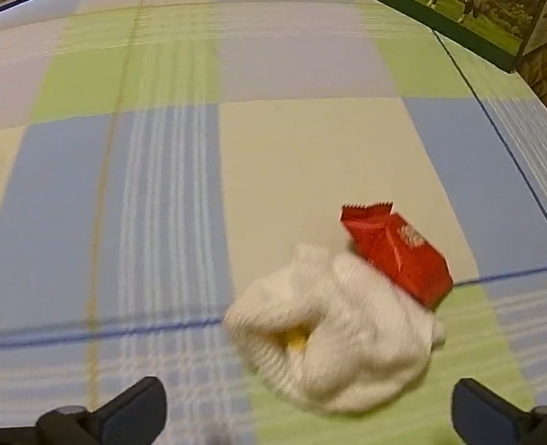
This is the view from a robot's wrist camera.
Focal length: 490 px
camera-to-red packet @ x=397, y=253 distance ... 24 cm
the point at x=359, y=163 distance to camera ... 32 cm
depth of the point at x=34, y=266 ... 25 cm
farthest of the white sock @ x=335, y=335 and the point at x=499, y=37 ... The point at x=499, y=37
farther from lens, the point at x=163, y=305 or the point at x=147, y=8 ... The point at x=147, y=8
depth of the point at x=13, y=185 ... 29 cm
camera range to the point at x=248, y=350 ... 20 cm
